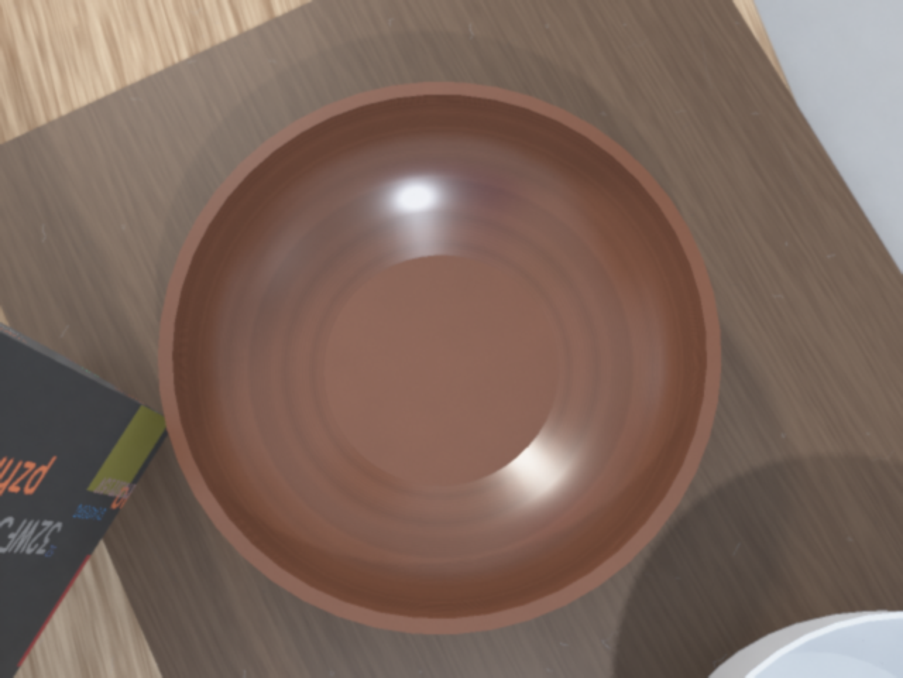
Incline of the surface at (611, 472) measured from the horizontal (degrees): 37
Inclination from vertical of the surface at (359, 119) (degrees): 9
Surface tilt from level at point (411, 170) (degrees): 38
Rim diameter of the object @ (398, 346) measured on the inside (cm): 17.4
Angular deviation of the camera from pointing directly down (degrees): 12
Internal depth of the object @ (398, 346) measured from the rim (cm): 4.4
